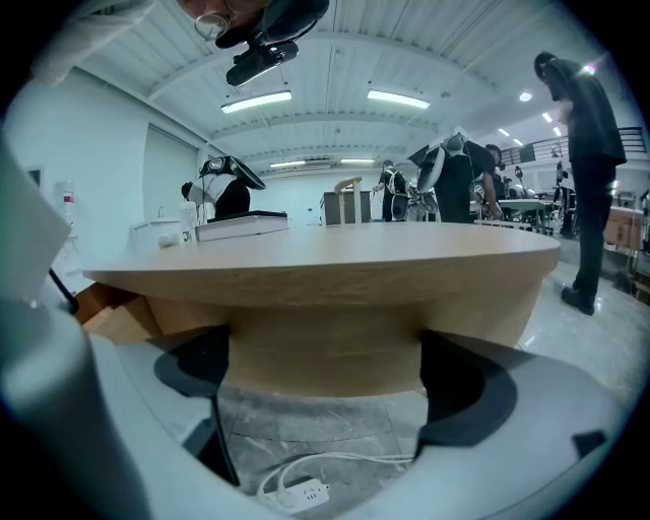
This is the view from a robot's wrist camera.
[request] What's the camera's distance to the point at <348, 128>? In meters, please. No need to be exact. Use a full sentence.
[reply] The range from the camera to the point at <348, 128> is 3.2 m.
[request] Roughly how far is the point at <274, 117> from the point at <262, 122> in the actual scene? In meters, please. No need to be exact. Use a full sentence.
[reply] The direct distance between the point at <274, 117> and the point at <262, 122> works out to 0.3 m.
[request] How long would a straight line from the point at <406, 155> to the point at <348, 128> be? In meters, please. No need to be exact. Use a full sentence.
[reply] The distance separating the point at <406, 155> and the point at <348, 128> is roughly 2.4 m.
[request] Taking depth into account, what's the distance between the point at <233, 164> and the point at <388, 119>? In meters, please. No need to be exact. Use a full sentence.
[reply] distance from the point at <233, 164> to the point at <388, 119> is roughly 3.5 m
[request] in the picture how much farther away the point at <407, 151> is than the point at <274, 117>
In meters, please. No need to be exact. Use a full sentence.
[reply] Subtracting the depth of the point at <274, 117> from that of the point at <407, 151> gives 1.6 m.
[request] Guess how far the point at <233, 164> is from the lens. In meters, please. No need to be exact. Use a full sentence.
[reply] The point at <233, 164> lies at roughly 1.2 m from the camera.
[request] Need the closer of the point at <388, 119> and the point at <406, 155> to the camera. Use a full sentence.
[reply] Of the point at <406, 155> and the point at <388, 119>, the one nearer the lens is the point at <388, 119>.
